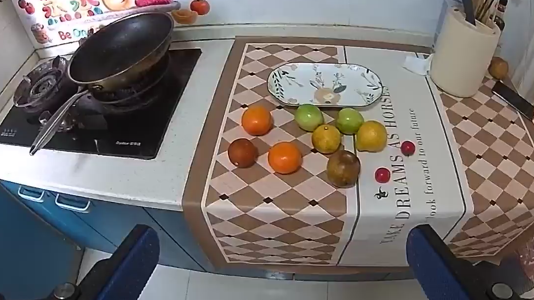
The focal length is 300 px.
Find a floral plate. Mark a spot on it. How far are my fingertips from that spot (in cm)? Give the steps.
Where the fingertips would meet: at (280, 216), depth ≈ 13.1 cm
Floral plate: at (321, 84), depth ≈ 72.8 cm
Ahead = object depth − fingertip depth = 72.8 − 13.1 = 59.7 cm
Right of the fingertips ≈ 9.9 cm
Down from the fingertips ≈ -16.4 cm
Total distance = √(ahead² + right² + down²) = √(59.7² + 9.9² + (-16.4)²) = 62.7 cm
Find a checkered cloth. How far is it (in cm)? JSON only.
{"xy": [264, 216], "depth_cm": 54.1}
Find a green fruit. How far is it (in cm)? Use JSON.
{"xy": [307, 113], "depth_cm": 61.3}
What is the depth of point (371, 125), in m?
0.583
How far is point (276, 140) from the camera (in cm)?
63.2
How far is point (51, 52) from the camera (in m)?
0.941
